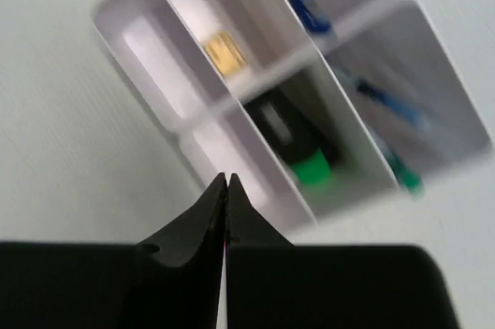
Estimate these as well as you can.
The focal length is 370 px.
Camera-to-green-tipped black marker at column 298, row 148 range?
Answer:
10 inches
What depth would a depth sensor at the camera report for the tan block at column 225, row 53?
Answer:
12 inches
